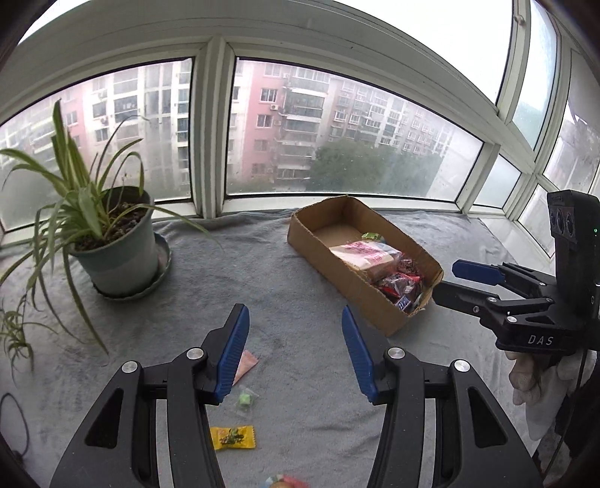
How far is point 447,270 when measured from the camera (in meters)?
0.46

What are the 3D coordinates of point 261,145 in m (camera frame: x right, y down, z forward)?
(-0.067, -0.202, 0.410)

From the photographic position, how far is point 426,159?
56.1cm

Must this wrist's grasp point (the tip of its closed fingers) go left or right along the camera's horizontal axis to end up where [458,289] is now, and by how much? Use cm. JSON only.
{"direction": "right", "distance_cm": 11.2}

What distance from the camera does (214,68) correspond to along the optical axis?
236mm

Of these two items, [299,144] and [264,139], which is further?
[299,144]

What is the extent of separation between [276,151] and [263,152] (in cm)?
2.7

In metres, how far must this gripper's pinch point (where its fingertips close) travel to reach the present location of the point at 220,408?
0.18

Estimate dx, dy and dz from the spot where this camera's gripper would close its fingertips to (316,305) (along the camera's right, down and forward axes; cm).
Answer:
(3.1, 4.8, 20.7)

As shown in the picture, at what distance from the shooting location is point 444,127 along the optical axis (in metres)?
0.48

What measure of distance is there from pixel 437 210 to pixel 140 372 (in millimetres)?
833

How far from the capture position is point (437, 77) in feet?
1.01

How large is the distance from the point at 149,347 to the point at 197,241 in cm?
20.8

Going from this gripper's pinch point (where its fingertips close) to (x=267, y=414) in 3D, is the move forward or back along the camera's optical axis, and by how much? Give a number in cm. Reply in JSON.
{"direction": "forward", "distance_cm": 8.1}

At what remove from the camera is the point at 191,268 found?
341 millimetres

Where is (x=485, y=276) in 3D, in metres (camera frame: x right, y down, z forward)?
(0.183, 0.026, 0.166)

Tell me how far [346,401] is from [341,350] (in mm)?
73

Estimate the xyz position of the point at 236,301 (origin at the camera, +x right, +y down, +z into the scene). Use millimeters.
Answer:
(-85, 74, 316)

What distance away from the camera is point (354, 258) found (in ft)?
1.14

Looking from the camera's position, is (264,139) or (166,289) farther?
(264,139)

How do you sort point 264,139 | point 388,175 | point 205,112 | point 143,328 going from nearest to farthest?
point 143,328
point 205,112
point 264,139
point 388,175

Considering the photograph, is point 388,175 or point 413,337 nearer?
point 413,337

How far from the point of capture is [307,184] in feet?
1.67

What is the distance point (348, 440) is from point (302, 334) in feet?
0.52

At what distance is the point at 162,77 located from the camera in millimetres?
250

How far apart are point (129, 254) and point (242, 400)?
219mm

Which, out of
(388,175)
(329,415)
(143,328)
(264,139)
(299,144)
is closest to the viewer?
(329,415)
